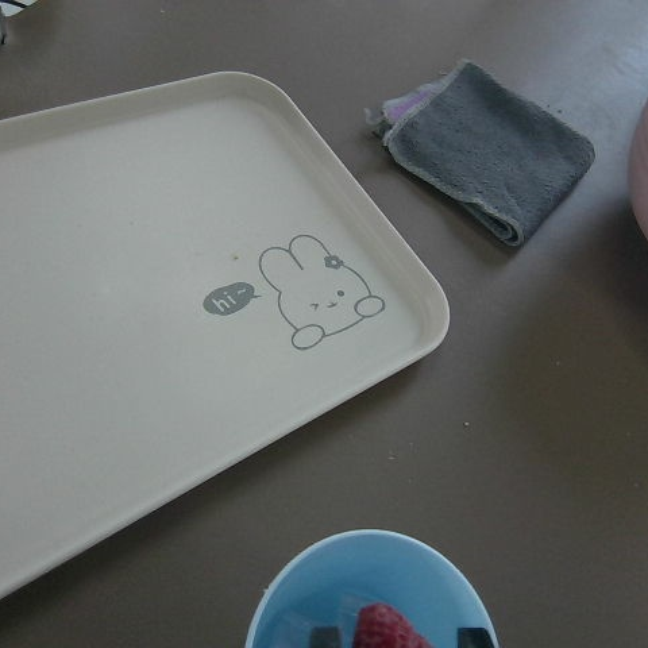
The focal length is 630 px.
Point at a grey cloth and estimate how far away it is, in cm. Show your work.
Location: (494, 151)
Endpoints: (412, 91), (560, 201)
Apparent span = sqrt((560 - 412)**2 + (201 - 91)**2) = 184 px
Real span ~ 12.7 cm
Depth = focal length * real span / apparent span = 630 * 12.7 / 184 = 43.5 cm
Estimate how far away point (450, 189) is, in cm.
39.7
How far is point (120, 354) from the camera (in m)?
0.293
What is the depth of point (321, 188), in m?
0.378
